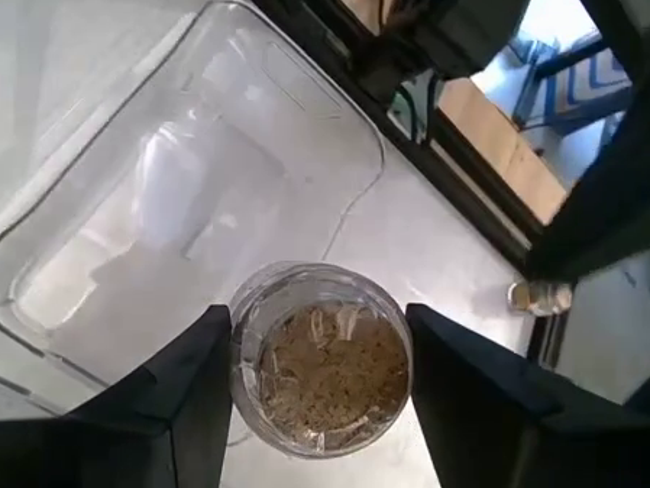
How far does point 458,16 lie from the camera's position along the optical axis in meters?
0.384

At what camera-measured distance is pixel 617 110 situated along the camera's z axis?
2.286 metres

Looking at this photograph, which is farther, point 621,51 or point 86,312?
point 621,51

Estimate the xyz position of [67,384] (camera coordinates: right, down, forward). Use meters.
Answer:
(-0.174, 0.095, 0.301)

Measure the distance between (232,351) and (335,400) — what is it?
0.023 m

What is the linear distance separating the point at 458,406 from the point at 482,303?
52.4 centimetres

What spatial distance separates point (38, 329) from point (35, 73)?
0.610 ft

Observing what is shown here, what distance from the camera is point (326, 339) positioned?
9.6 centimetres

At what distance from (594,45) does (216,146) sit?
2.494 meters

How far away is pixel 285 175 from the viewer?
0.443m

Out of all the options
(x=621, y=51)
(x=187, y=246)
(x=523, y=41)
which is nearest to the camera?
(x=187, y=246)

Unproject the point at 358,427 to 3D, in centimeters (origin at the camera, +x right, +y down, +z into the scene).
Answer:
(0.7, 3.7, 9.7)

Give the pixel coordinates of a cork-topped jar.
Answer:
(317, 374)

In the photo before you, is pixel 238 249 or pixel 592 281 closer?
pixel 238 249

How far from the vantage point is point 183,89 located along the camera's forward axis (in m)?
0.395

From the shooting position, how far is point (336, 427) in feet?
0.313

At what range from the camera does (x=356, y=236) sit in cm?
48.0

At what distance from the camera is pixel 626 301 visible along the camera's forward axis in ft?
8.593
